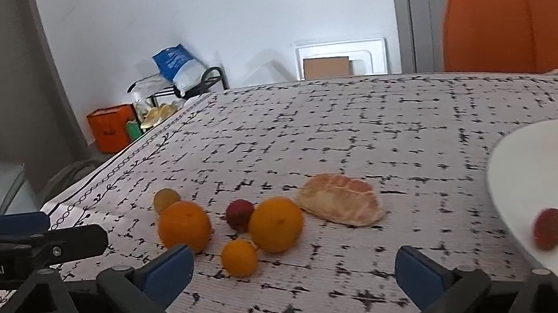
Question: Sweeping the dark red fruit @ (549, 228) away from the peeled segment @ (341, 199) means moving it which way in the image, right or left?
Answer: Right.

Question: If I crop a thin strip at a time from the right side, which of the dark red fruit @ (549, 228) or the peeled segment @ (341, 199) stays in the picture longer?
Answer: The peeled segment.

